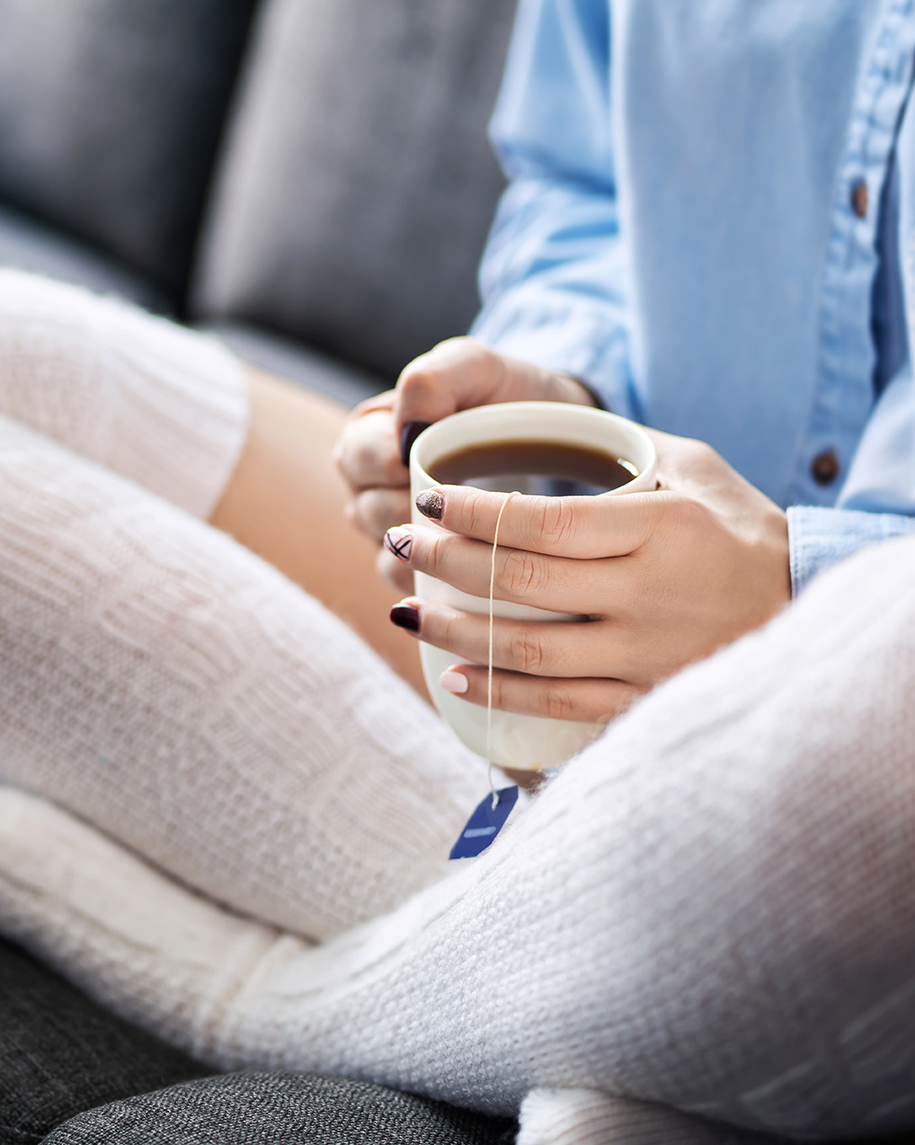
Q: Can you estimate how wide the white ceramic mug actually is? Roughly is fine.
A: approximately 8 centimeters
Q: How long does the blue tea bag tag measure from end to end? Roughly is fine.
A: approximately 3 centimeters
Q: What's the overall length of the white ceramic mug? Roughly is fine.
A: approximately 13 centimeters
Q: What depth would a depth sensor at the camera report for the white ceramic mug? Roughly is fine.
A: approximately 43 centimeters
